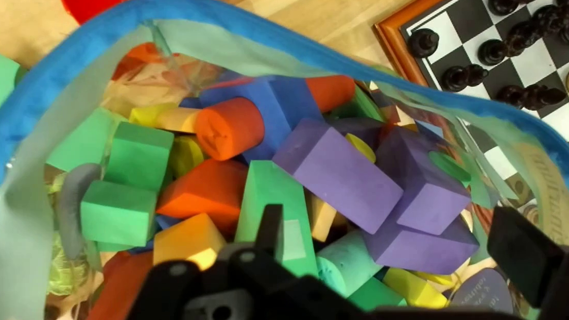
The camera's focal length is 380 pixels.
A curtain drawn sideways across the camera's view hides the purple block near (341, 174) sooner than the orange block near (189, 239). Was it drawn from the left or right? right
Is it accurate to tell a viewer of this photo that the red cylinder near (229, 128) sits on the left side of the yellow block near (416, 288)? yes
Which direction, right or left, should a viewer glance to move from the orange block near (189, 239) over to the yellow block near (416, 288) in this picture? right
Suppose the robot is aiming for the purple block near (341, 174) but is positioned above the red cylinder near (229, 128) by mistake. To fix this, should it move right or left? right
